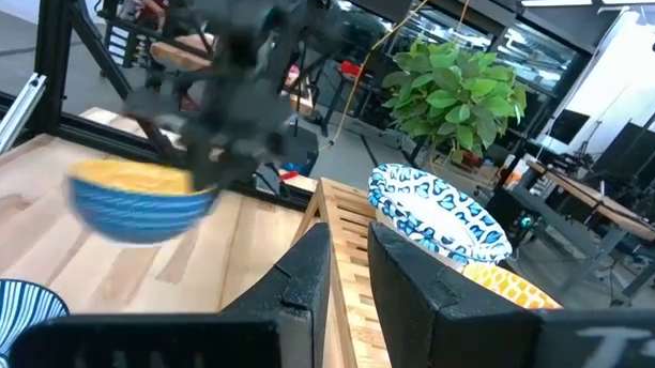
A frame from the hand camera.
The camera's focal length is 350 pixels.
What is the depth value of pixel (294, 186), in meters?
I'd say 0.804 m.

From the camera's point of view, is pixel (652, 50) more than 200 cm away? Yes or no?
yes

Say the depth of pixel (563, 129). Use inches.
Its depth is about 188.2 in.

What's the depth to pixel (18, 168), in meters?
Roughly 0.517 m from the viewpoint.

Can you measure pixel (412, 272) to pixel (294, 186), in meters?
It comes to 0.736 m.

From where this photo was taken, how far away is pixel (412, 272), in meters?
Maybe 0.074 m.

